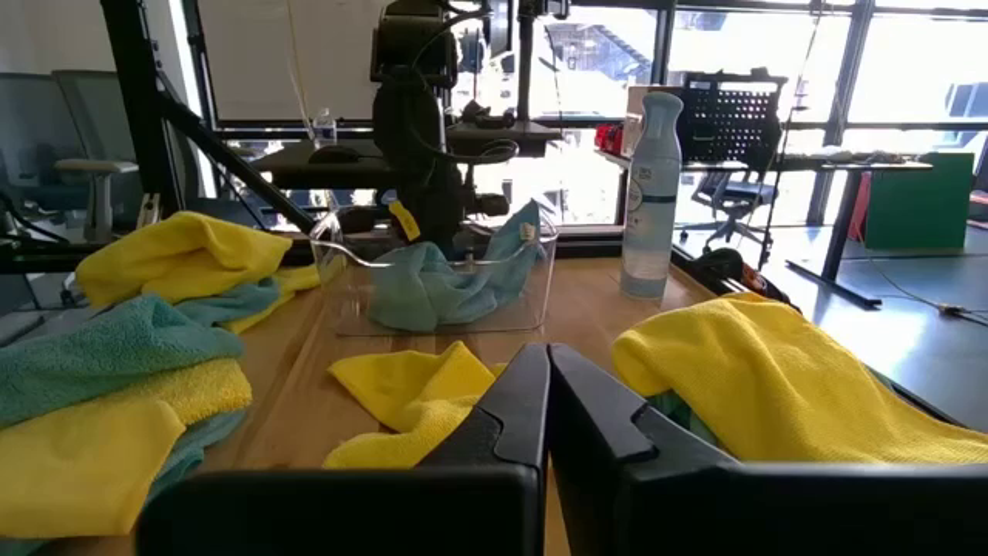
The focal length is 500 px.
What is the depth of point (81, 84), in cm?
237.4
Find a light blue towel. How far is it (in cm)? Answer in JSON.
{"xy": [426, 295], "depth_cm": 51.4}
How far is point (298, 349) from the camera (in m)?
0.497
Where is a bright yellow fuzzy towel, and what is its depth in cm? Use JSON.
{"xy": [417, 388], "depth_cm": 41.7}
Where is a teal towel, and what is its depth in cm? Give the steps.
Position in the image: (142, 339)
Endpoints: (100, 316), (122, 387)
Size in pixels = sqrt((122 - 100)^2 + (387 - 316)^2) = 74 px
Physical size: about 4.9 cm
Depth = focal length * physical size / size in pixels = 500 * 4.9 / 74 = 33.1 cm
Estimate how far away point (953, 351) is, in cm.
235.9
